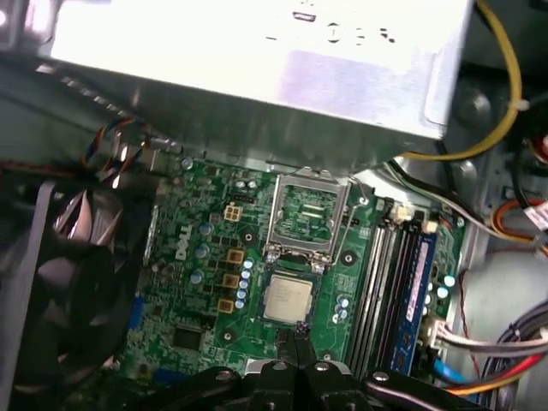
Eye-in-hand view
A string stretched from the cpu near [287, 298] to the green motherboard near [201, 283] would measure 6.4 cm.
Seen from the camera, the cpu lies at a depth of 24.5 cm.
The true width of the cpu is 3.3 cm.
Seen from the camera, the green motherboard lies at a depth of 25.0 cm.
